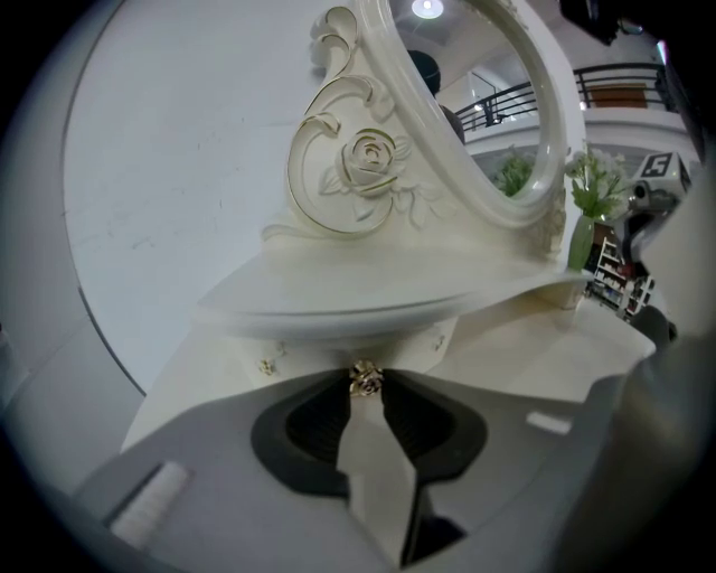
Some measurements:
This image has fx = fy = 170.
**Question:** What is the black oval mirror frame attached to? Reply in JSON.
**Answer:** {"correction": "The mirror frame is white or cream, not black", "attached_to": "a white dressing table with carved decoration"}

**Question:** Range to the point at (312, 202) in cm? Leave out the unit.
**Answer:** 15.8

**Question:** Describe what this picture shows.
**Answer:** A gripper with dark fingers reaches toward a small ornate knob on a cream dressing table that has a carved floral mirror frame, with a vase of flowers off to the right.

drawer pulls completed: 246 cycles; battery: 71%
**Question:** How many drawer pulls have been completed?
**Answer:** 246 cycles

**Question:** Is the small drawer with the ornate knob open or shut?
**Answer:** It looks shut

